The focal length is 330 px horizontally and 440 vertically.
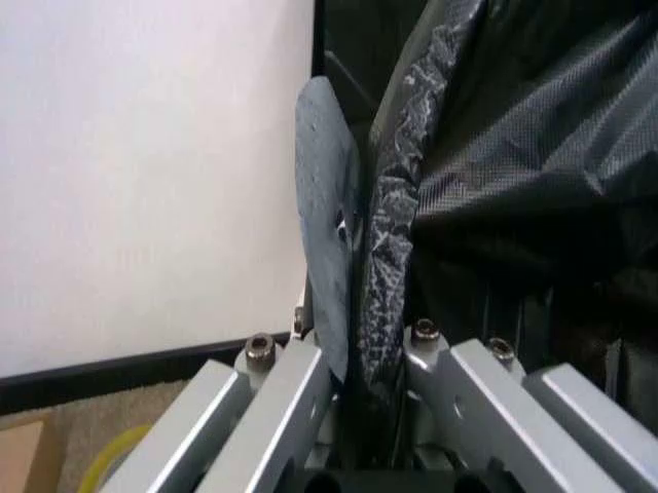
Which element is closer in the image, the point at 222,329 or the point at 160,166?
the point at 160,166

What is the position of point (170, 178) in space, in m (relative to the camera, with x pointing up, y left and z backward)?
(0.061, 0.174, -0.369)

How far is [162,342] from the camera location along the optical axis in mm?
485

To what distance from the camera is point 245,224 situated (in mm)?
429

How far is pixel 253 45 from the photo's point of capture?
32.9 centimetres

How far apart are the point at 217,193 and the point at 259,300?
152 millimetres

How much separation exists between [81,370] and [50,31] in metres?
0.344

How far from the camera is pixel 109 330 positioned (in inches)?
17.60

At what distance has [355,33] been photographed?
1.039 ft

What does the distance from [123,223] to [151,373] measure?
21.0cm

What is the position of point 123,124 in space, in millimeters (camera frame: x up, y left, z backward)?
(95, 203, -331)

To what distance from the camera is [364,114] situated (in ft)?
1.183

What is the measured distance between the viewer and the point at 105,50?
297 millimetres

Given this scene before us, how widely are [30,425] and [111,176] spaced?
0.256 metres

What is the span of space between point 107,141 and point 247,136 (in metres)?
0.139

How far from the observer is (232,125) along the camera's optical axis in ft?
1.184

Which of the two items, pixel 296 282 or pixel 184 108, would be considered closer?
pixel 184 108

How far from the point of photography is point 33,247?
364 millimetres

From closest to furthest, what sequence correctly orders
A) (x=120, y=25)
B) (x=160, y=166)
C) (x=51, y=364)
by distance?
(x=120, y=25), (x=160, y=166), (x=51, y=364)

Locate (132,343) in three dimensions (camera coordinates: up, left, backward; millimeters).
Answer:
(-98, 276, -469)

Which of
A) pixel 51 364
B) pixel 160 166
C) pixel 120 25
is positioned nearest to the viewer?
pixel 120 25

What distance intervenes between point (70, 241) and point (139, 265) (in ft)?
0.236

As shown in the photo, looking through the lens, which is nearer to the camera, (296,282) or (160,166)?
(160,166)
